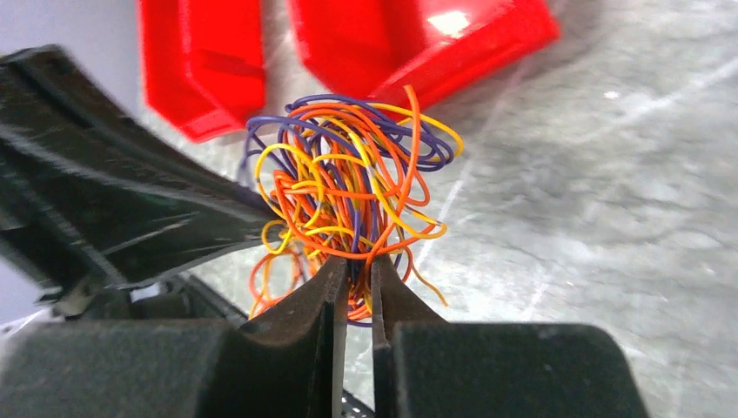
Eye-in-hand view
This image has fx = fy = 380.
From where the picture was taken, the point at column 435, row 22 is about 24 centimetres away.
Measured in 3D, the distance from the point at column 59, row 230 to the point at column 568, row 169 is 24 centimetres.
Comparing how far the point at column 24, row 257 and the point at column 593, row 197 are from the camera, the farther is the point at column 593, row 197.
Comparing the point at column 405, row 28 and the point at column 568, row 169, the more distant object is the point at column 405, row 28.
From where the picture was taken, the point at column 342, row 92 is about 22 centimetres away.
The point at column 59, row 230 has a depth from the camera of 16 centimetres.
